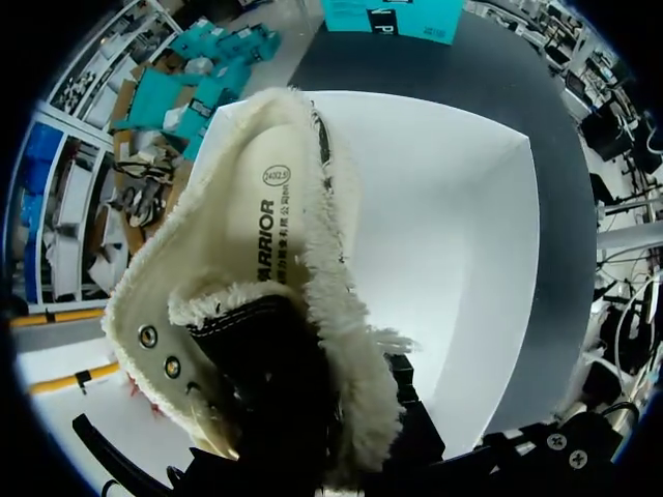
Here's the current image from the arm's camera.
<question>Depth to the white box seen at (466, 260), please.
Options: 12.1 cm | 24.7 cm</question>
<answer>24.7 cm</answer>
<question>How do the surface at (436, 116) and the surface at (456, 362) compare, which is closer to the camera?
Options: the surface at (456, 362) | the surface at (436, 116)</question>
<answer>the surface at (436, 116)</answer>
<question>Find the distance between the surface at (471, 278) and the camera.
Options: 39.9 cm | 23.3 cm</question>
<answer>23.3 cm</answer>
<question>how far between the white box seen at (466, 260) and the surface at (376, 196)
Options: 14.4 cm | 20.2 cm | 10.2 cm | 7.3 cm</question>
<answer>14.4 cm</answer>
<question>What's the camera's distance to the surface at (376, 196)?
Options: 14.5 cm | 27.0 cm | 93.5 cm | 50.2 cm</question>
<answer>27.0 cm</answer>
